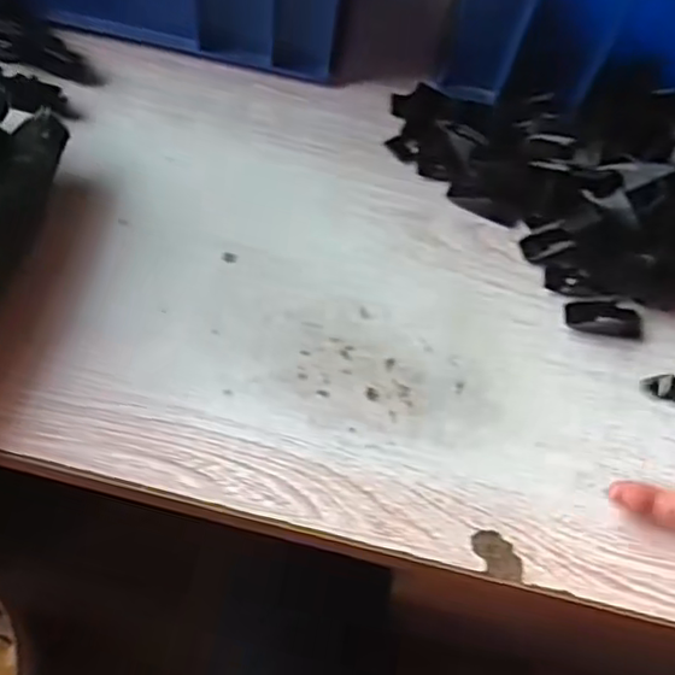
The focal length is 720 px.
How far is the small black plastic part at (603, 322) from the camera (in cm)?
39.8
